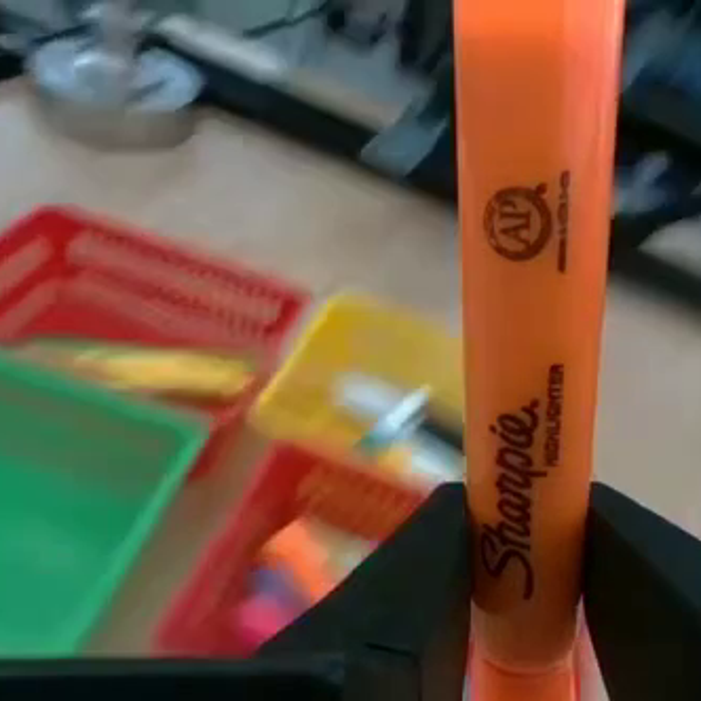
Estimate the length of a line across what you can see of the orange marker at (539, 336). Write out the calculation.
Real span ≈ 1.5 cm
Edges: (465, 336), (598, 336)
Apparent span = 598 - 465 = 133 px
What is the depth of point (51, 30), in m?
0.59
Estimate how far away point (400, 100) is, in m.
0.73
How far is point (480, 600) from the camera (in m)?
0.09
